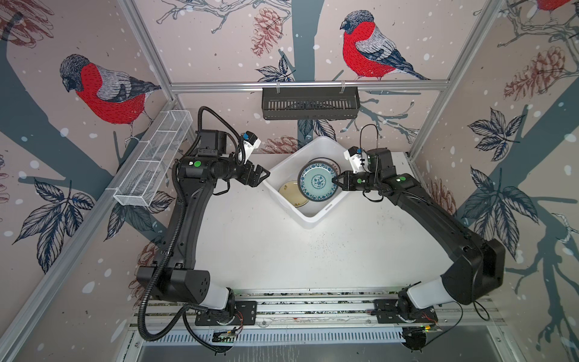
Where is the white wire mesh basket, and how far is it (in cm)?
(142, 182), 72.5 cm
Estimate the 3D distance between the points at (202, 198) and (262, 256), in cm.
45.8
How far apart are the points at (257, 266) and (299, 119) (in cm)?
71.2
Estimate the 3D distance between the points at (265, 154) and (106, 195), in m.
0.761
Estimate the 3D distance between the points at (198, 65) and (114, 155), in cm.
47.1
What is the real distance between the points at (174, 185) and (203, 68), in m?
0.659
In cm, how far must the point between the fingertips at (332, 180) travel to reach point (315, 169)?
7.5
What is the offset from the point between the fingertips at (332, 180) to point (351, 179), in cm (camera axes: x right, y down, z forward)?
4.5, -0.4, -9.4
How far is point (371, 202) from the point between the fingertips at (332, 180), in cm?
16.4
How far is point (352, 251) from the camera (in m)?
0.891
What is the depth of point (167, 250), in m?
0.412
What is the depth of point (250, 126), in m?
1.138
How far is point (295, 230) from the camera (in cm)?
95.7
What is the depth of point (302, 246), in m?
0.913
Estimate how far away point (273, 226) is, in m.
0.953
